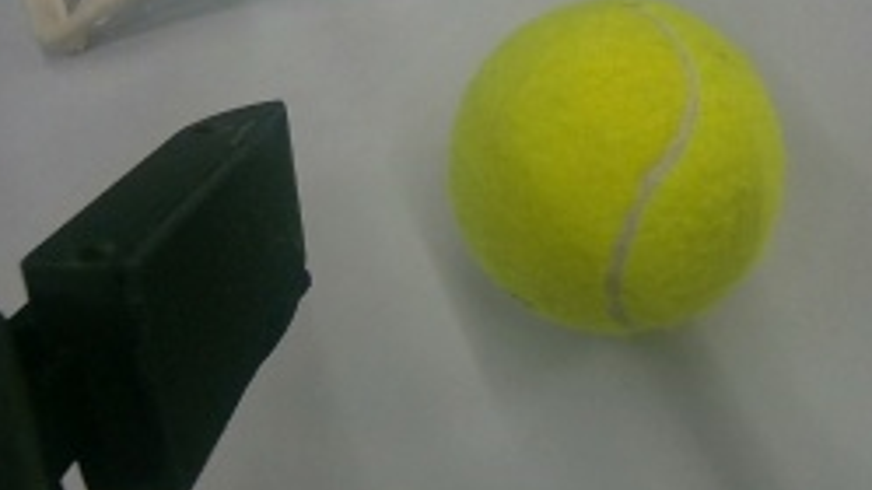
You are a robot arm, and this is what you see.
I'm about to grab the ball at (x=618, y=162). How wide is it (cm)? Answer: Close to 6.3 centimeters.
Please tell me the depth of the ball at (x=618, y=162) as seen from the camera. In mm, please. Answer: The ball at (x=618, y=162) sits about 129 millimeters away.
